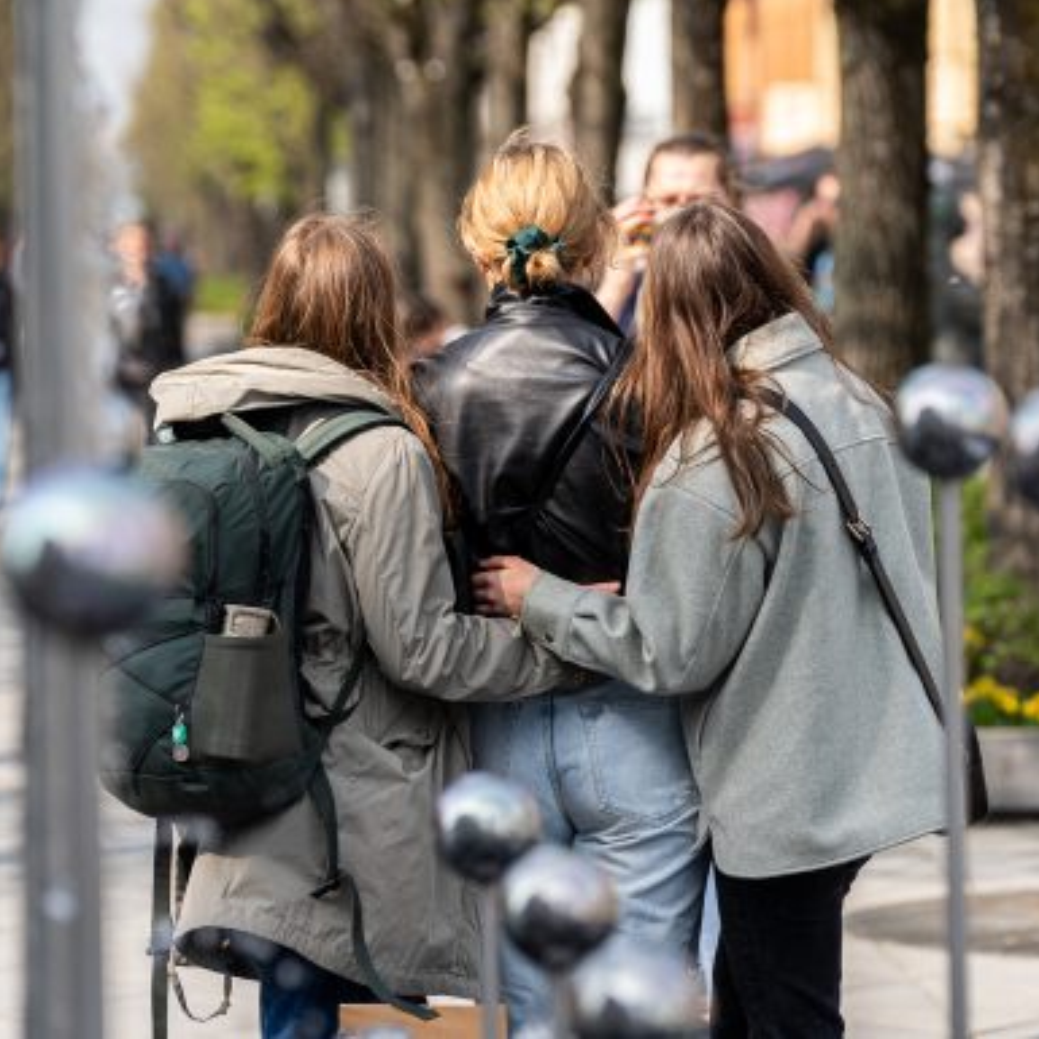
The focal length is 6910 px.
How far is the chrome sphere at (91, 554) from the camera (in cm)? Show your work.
Edge pixels: (0, 552), (185, 552)
True size ≈ 13.9 cm
Size in the image = 185 − 0 = 185 px
Depth = focal length × true size / size in the image = 6910 × 13.9 / 185 = 519.2 cm
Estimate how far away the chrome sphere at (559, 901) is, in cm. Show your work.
Edge pixels: (558, 846), (558, 973)
True size ≈ 11.6 cm
Size in the image = 973 − 846 = 127 px
Depth = focal length × true size / size in the image = 6910 × 11.6 / 127 = 631.1 cm
